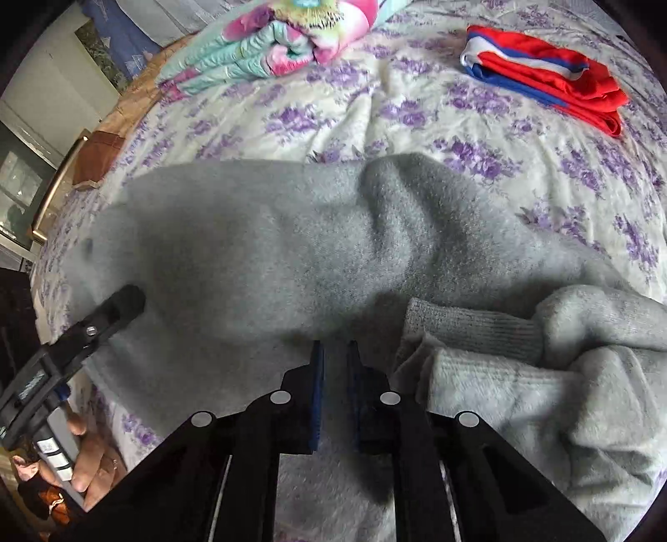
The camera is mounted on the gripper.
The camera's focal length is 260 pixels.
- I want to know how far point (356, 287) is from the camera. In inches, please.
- ~4.9 inches
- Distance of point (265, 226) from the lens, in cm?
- ~14.0 centimeters
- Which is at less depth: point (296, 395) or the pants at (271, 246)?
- point (296, 395)
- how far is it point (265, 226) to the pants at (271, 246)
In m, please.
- ~0.013 meters
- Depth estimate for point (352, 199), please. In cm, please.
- ~13.5 centimeters
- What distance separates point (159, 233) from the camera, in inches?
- ~5.7 inches
